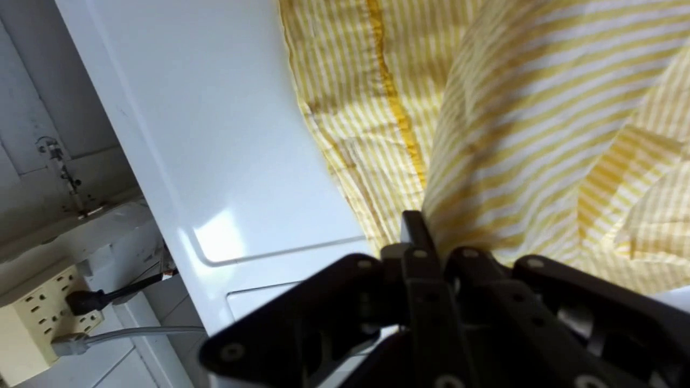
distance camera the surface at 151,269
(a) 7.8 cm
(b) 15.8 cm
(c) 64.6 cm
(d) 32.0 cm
c
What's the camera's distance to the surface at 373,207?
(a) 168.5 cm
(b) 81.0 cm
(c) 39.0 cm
c
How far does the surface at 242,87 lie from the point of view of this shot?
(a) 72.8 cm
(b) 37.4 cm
b
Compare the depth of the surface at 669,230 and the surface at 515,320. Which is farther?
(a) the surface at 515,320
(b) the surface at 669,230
b
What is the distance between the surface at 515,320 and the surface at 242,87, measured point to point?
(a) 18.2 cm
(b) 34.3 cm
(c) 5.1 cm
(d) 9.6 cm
b
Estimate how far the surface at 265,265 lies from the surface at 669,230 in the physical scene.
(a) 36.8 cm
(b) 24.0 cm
a
